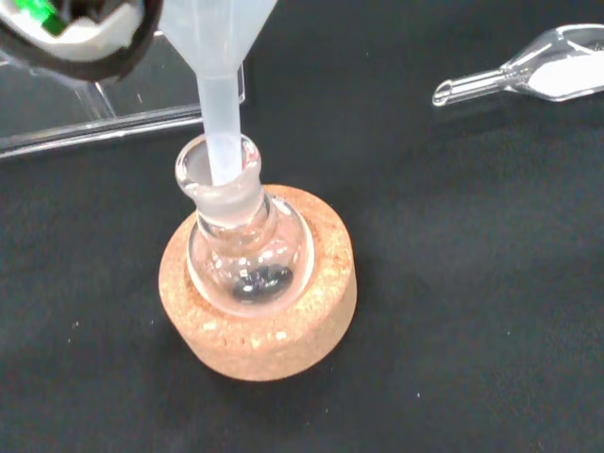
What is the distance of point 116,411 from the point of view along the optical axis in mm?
231

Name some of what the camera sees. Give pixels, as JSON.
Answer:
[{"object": "small glass scoop", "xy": [528, 76]}]

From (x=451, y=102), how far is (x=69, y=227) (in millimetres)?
205

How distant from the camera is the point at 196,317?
8.58 inches

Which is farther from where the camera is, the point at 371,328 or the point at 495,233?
the point at 495,233

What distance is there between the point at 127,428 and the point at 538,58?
0.849 ft

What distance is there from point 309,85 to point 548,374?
20.3 centimetres

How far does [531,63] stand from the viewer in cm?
29.6

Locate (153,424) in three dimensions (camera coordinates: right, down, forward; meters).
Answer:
(-0.059, 0.077, 0.226)

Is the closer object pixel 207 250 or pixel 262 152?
pixel 207 250

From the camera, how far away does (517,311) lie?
23.4cm

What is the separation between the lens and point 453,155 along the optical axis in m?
0.290

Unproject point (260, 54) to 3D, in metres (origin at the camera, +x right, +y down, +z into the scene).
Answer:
(-0.028, -0.108, 0.361)

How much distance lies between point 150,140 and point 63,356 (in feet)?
0.430

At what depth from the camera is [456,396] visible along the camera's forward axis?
0.217 m

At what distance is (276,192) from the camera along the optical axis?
249mm

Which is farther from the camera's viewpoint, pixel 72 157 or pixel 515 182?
pixel 72 157

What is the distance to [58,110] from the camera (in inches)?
13.74
